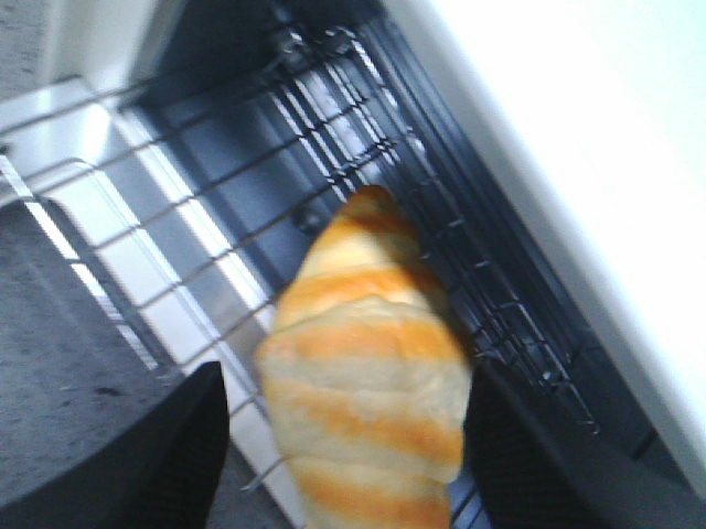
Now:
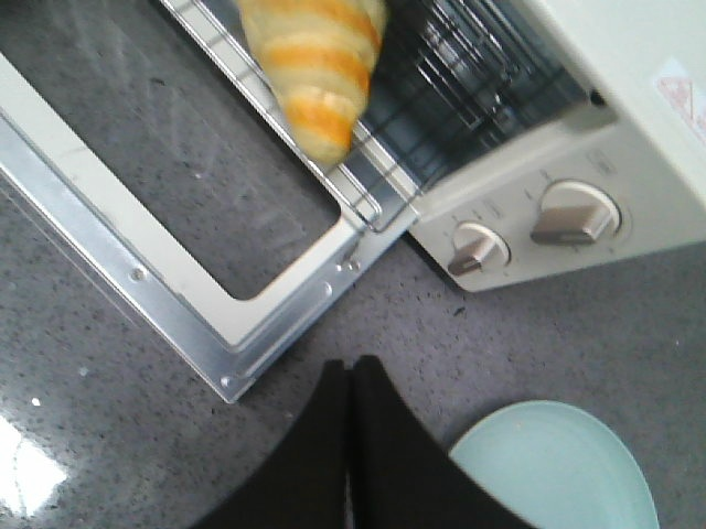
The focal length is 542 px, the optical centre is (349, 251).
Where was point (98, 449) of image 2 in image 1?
out of view
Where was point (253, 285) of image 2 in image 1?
out of view
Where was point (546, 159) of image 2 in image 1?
out of view
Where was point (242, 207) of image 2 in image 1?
out of view
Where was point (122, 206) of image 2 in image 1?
out of view
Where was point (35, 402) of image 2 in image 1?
out of view
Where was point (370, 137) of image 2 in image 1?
hidden
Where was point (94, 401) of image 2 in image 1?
out of view
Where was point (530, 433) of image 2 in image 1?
out of view
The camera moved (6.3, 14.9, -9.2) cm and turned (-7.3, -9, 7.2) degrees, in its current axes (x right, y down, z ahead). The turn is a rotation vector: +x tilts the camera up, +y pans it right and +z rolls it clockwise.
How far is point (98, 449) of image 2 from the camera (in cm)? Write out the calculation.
In image 1: out of view, so can't triangulate
Depth ≈ 28.5 cm
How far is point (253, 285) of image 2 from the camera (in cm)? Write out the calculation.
In image 1: out of view, so can't triangulate
Depth ≈ 33.7 cm
